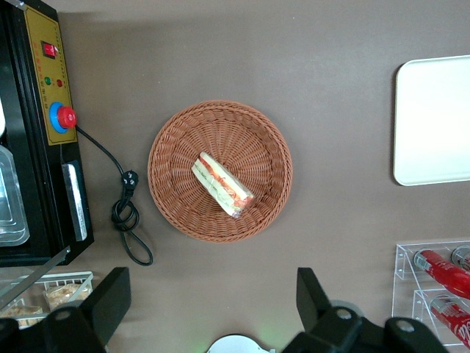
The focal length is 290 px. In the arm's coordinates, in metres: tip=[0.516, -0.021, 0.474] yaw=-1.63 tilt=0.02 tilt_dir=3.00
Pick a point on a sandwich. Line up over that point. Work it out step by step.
Sandwich: at (222, 184)
Going straight down, the gripper lands at: (230, 166)
Gap right in the image ≈ -0.014 m
Gap up in the image ≈ -0.025 m
Image right, in the arm's axes = (cos(yaw), sin(yaw)) = (cos(-1.63), sin(-1.63)) = (-0.059, -0.998)
Image up, in the arm's axes = (-sin(yaw), cos(yaw)) = (0.998, -0.059)
Move = gap right * image right + gap up * image up = -0.014 * (-0.059, -0.998) + (-0.025) * (0.998, -0.059) = (-0.024, 0.015) m
Target = tip + move = (0.516, -0.021) + (-0.024, 0.015) = (0.492, -0.006) m
Distance to move = sqrt((-0.024)^2 + 0.015^2) = 0.028 m
Already lined up (within 0.02 m)? 0.028 >= 0.02, so no
